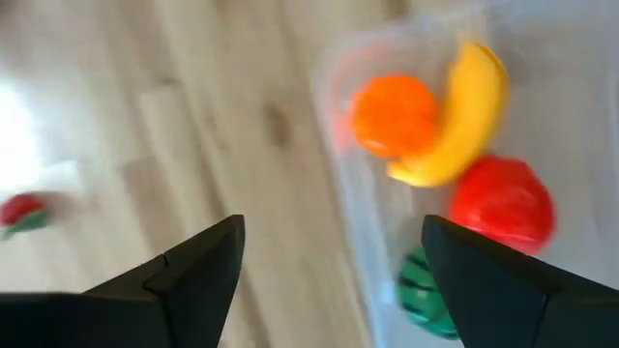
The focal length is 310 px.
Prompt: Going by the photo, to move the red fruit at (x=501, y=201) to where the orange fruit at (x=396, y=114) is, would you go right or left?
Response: left

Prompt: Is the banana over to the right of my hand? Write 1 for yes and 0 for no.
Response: 1

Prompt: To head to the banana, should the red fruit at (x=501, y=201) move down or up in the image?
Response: up

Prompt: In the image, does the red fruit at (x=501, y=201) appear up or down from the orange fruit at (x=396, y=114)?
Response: down

